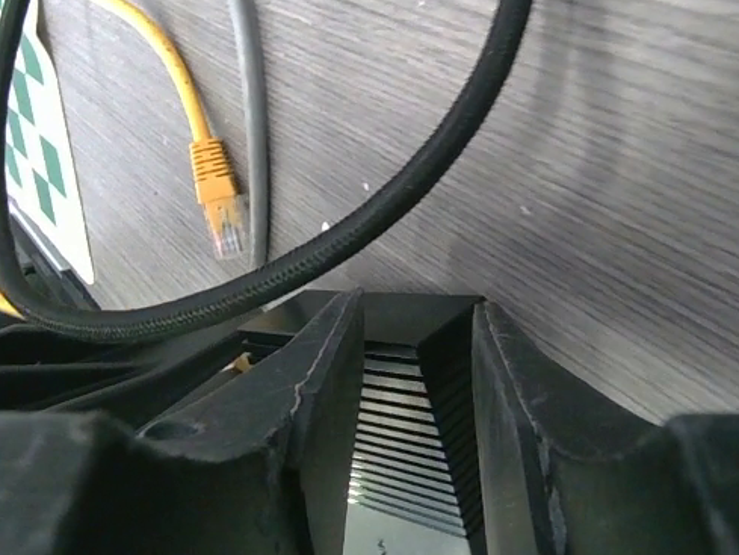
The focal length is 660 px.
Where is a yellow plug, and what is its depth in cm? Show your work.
Pixel: (221, 201)
Edges: (201, 141), (238, 253)
Span in pixels = √((238 − 201)² + (253 − 141)²) = 118 px
Real span ≈ 4.5 cm
Distance from the camera = focal length × real span ÷ span in pixels = 660 × 4.5 ÷ 118 = 25.2 cm
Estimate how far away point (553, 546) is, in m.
0.06
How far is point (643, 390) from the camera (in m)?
0.14
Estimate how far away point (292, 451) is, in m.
0.07
